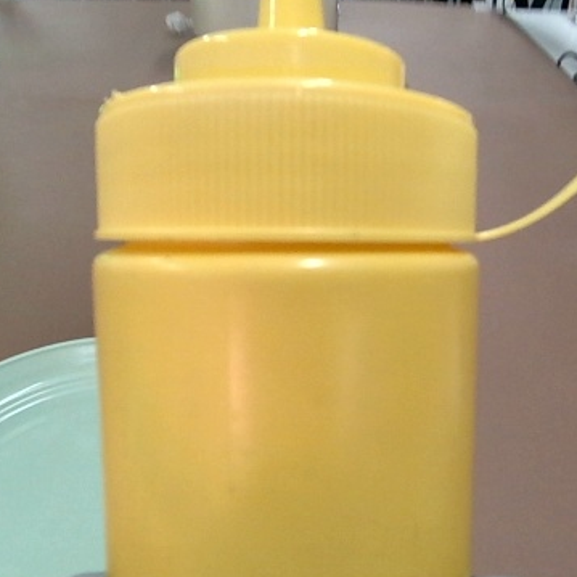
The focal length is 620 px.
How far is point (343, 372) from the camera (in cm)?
8.0
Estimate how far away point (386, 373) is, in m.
0.082
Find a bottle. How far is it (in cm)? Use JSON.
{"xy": [286, 290], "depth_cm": 7.8}
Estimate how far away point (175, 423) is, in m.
0.082
